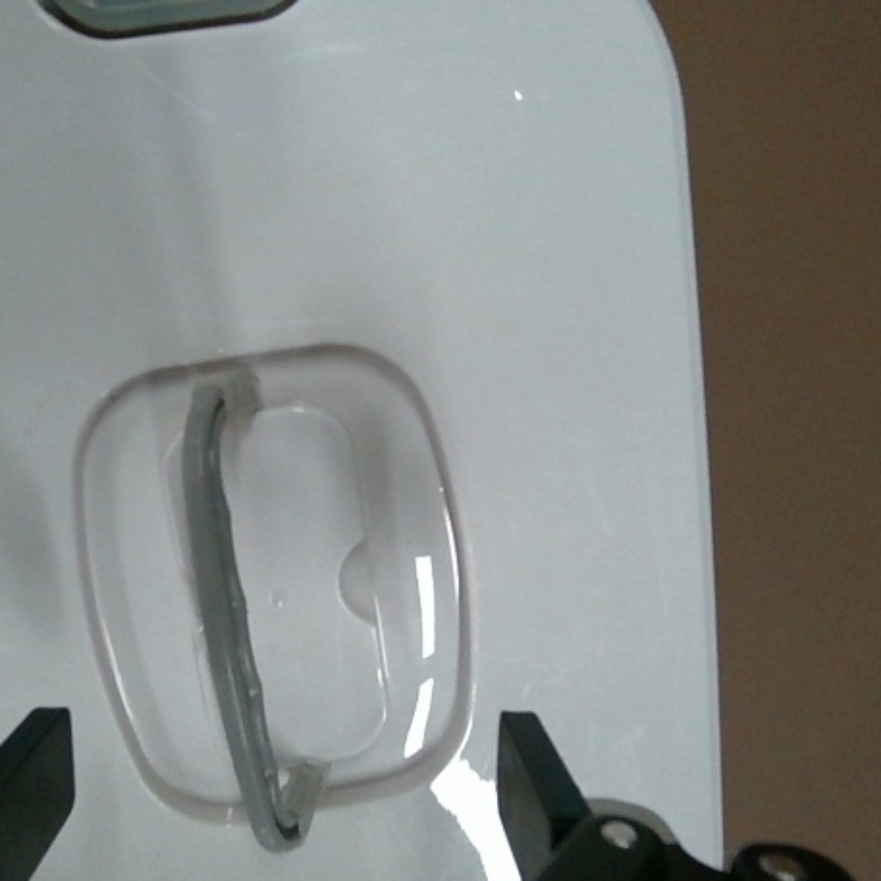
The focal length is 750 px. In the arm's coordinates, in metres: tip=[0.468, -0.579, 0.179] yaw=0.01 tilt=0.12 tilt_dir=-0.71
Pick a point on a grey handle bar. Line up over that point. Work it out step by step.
Grey handle bar: at (234, 617)
Where the gripper would land: (281, 686)
Error right in the picture ~ -0.012 m
Error up in the picture ~ 0.020 m
Picture right, in the arm's axes = (cos(yaw), sin(yaw)) = (cos(0.01), sin(0.01)) = (1.000, 0.010)
Picture up, in the arm's axes = (-sin(yaw), cos(yaw)) = (-0.010, 1.000)
Move = error right * picture right + error up * picture up = -0.012 * (1.000, 0.010) + 0.020 * (-0.010, 1.000) = (-0.012, 0.020) m
Goal = tip + move = (0.468, -0.579) + (-0.012, 0.020) = (0.456, -0.559) m
Distance to move = sqrt((-0.012)**2 + 0.020**2) = 0.023 m
Lined up before moving (within 0.02 m)? 0.023 >= 0.02, so no
